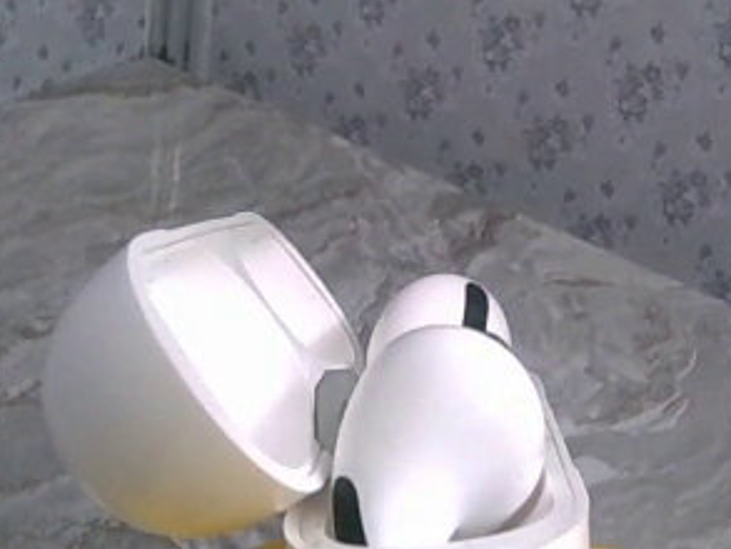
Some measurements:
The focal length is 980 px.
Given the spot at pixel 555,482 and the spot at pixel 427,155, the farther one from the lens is the spot at pixel 427,155.
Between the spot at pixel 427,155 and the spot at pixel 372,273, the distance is 9.1 inches.
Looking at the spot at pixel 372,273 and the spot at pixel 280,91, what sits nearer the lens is the spot at pixel 372,273.
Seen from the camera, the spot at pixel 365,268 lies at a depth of 25.1 inches.
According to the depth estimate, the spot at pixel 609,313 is 25.2 inches from the camera.
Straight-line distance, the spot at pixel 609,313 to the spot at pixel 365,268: 6.5 inches.
